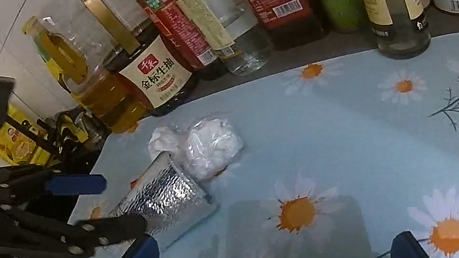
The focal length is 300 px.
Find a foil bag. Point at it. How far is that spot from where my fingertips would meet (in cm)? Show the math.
Where the fingertips would meet: pixel (274, 238), depth ≈ 12.9 cm
Foil bag: pixel (171, 201), depth ≈ 22.1 cm
Ahead = object depth - fingertip depth = 22.1 - 12.9 = 9.2 cm
Right of the fingertips ≈ -7.9 cm
Down from the fingertips ≈ -0.1 cm
Distance = √(ahead² + right² + down²) = √(9.2² + (-7.9)² + (-0.1)²) = 12.1 cm
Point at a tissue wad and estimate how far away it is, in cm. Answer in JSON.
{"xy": [212, 147], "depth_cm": 24.9}
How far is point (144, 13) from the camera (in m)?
0.356
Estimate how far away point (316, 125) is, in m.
0.252
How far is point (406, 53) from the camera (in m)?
0.238
